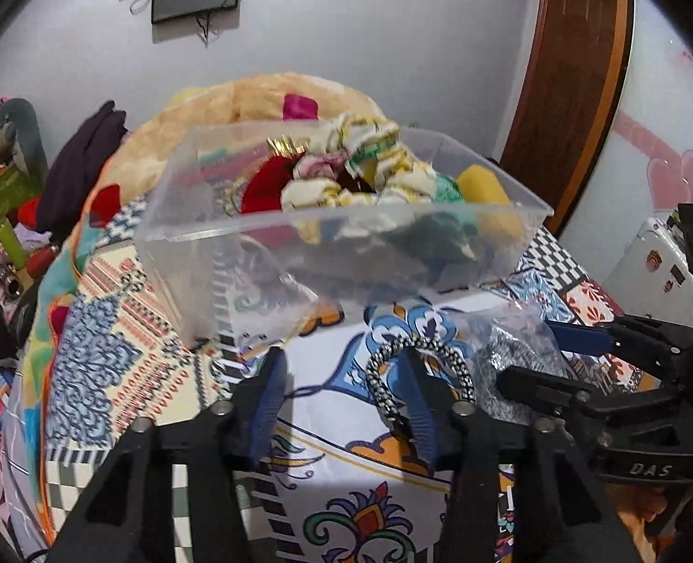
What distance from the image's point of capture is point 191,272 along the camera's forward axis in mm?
107

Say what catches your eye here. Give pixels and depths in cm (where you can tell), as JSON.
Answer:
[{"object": "yellow sponge", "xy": [484, 187], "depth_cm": 19.3}, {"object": "clear plastic bin", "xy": [196, 236]}, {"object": "beige blanket", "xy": [251, 99], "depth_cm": 50.7}, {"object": "black-and-white braided hair band", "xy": [377, 383]}]

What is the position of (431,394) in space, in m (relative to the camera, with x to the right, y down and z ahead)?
(0.027, 0.036, 0.084)

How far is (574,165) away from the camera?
1264 mm

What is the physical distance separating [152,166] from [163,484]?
0.58 metres

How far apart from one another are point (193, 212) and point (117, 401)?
0.468ft

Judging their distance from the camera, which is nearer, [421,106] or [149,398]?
[149,398]

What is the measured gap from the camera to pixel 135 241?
8.4 cm

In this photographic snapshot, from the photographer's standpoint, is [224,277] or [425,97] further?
[425,97]

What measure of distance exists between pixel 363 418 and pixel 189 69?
1493mm

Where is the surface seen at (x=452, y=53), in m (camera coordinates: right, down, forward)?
(0.655, -1.392, 1.222)

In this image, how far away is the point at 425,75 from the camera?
4.298 feet

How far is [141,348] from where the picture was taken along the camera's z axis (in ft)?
0.43

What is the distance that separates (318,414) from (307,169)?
0.431 feet

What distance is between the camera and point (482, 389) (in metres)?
0.13

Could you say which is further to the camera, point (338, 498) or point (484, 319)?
point (484, 319)

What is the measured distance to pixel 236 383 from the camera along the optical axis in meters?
0.13

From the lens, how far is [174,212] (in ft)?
0.42
